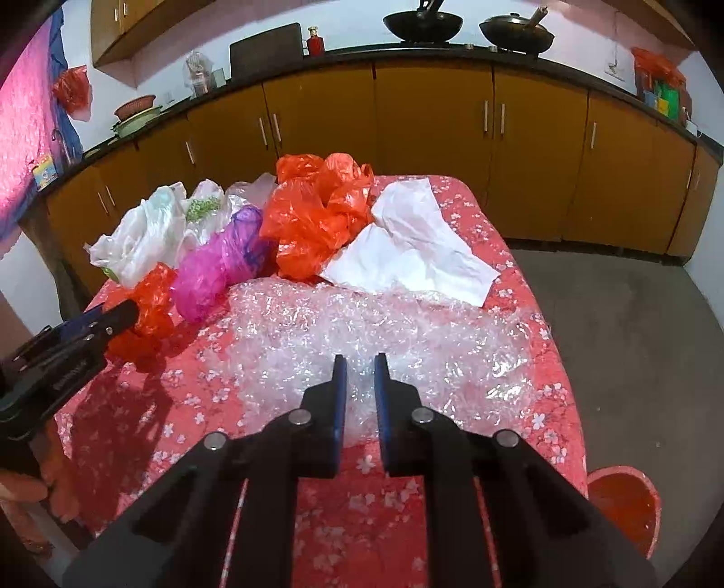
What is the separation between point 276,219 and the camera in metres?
0.204

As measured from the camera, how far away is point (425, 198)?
0.232 meters

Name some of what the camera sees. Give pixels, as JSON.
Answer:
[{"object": "red bin", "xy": [623, 507]}]

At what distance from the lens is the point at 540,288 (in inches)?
33.63

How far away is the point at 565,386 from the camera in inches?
5.28

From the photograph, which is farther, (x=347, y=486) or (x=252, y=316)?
(x=252, y=316)

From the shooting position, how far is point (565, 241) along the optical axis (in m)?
1.006

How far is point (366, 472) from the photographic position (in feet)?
0.386

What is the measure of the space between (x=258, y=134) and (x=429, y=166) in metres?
0.621

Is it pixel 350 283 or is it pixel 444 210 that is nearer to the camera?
pixel 350 283

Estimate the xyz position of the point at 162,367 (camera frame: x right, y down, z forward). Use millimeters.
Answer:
(-159, 58, 177)

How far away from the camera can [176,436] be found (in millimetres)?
134

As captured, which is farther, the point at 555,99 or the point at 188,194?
the point at 188,194

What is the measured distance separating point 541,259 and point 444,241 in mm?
1039

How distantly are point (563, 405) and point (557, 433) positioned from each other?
1.9 cm

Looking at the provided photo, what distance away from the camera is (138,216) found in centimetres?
21.5

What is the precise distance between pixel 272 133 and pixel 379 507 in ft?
3.430

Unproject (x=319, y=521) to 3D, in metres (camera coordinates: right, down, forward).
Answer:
(-0.020, 0.109, 0.100)
